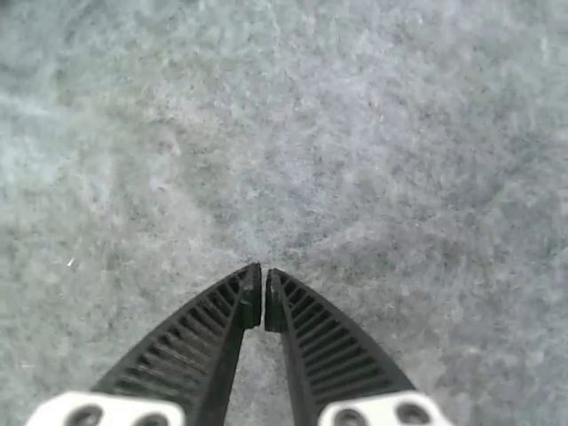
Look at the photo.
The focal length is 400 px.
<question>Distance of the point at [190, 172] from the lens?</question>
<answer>I'd estimate 15.2 centimeters.</answer>
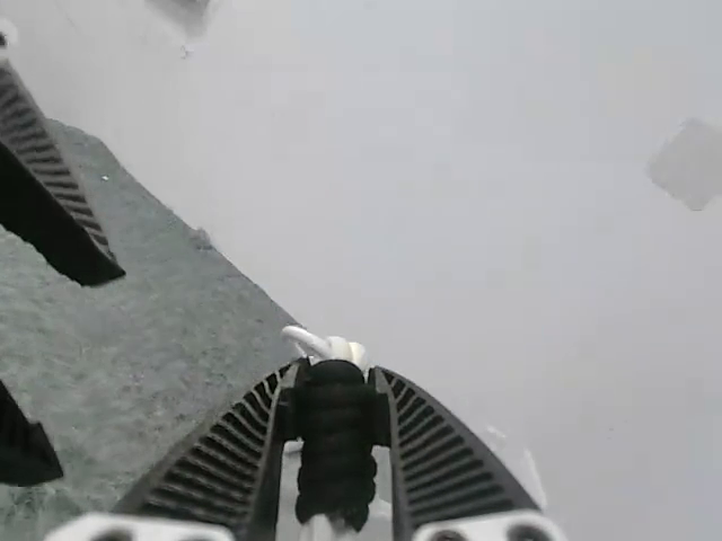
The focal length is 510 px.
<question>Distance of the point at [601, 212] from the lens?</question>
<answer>I'd estimate 41.8 centimeters.</answer>
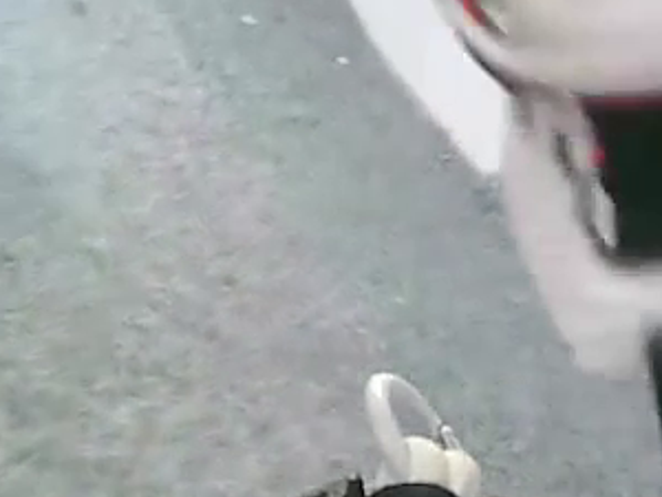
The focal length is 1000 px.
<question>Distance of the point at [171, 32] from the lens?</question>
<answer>I'd estimate 62.6 centimeters.</answer>
